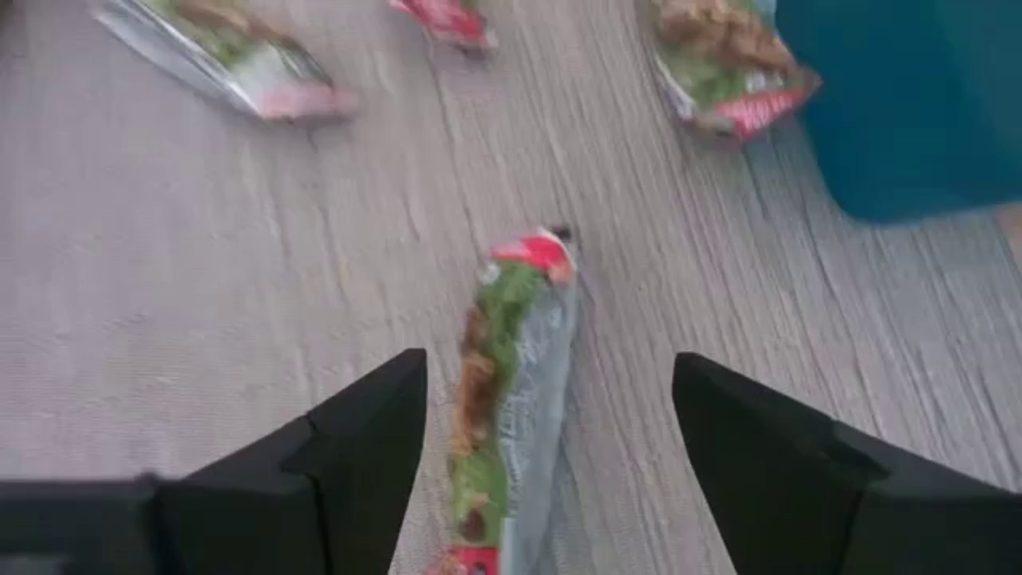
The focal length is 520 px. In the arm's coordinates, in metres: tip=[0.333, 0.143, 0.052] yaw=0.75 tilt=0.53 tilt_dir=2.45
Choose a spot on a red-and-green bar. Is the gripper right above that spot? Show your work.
Red-and-green bar: pixel (510, 384)
Where the gripper would land: (554, 373)
Gap right in the image ≈ -0.013 m
Gap up in the image ≈ -0.003 m
Image right, in the arm's axes = (cos(yaw), sin(yaw)) = (cos(0.75), sin(0.75)) = (0.732, 0.682)
Image up, in the arm's axes = (-sin(yaw), cos(yaw)) = (-0.682, 0.732)
Move = gap right × image right + gap up × image up = -0.013 × (0.732, 0.682) + (-0.003) × (-0.682, 0.732) = (-0.007, -0.011) m
Goal = tip + move = (0.333, 0.143) + (-0.007, -0.011) = (0.326, 0.132) m
Distance to move = √((-0.007)² + (-0.011)²) = 0.013 m
Lined up (within 0.02 m)? 0.013 < 0.02, so yes
